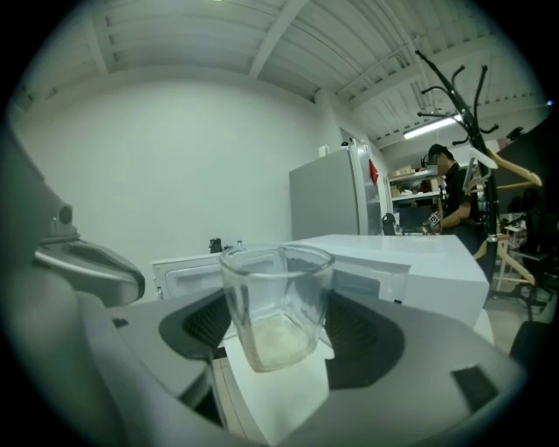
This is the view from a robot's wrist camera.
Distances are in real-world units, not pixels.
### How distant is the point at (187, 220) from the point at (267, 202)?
57.8 centimetres

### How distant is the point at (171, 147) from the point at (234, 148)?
45.5 centimetres

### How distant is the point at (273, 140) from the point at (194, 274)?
118.7 centimetres

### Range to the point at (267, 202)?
100.7 centimetres

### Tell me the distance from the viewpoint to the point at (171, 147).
67.9 centimetres

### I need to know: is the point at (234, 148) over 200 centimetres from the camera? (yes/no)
no

